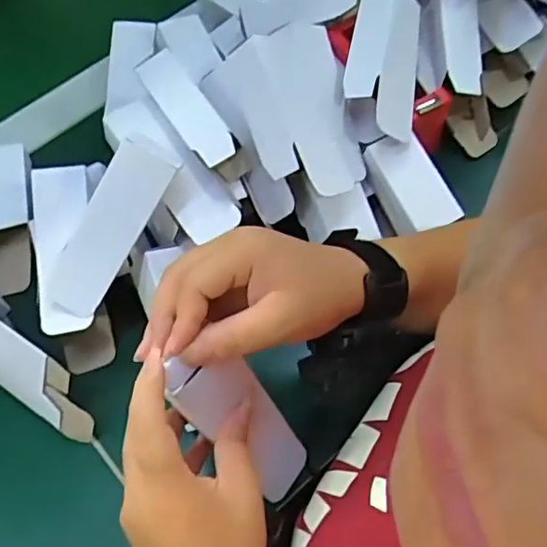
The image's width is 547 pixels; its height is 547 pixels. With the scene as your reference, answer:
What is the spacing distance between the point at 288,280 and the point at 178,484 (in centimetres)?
11.2

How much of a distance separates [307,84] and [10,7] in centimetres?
87.4

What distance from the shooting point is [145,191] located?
43.1cm

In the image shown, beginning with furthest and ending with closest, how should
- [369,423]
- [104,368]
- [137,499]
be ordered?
[104,368], [369,423], [137,499]

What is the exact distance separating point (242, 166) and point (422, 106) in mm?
153

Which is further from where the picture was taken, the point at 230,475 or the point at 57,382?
the point at 57,382

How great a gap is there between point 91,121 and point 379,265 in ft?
1.217

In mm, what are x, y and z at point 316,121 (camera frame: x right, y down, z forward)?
(40, -144, 572)

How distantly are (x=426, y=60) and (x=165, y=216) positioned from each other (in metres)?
0.246

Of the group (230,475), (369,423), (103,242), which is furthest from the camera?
(103,242)

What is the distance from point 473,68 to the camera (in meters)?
0.478

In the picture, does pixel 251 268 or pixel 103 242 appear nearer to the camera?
pixel 251 268

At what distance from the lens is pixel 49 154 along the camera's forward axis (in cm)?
59.9

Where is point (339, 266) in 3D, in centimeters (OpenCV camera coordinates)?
(3.6, -0.4, 33.1)

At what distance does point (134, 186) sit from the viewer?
43.1cm

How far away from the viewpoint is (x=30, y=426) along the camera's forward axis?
50.0cm

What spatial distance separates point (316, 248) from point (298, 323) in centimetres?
4.8

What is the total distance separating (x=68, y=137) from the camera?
595 millimetres

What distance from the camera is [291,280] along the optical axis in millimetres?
311

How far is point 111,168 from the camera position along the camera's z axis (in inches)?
17.00

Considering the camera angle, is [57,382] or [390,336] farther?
[57,382]

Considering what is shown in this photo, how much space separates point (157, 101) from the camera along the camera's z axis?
468 mm

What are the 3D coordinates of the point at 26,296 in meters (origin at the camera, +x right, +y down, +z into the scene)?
(-0.214, 0.020, 0.532)
